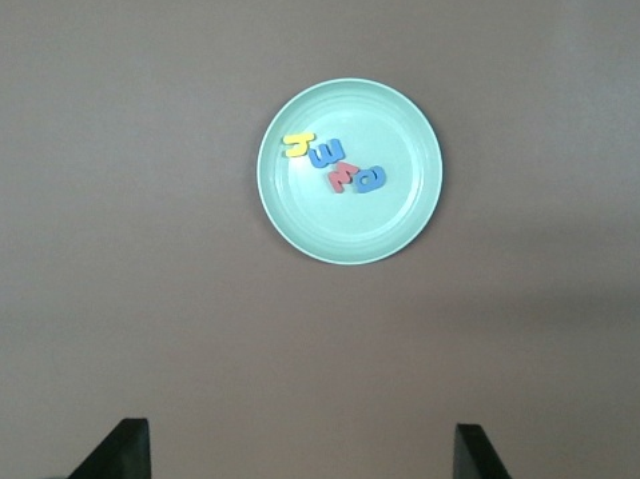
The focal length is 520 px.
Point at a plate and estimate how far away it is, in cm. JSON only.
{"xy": [350, 188], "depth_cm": 58.1}
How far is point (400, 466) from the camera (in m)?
0.633
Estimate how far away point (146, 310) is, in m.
0.619
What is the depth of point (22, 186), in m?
0.604
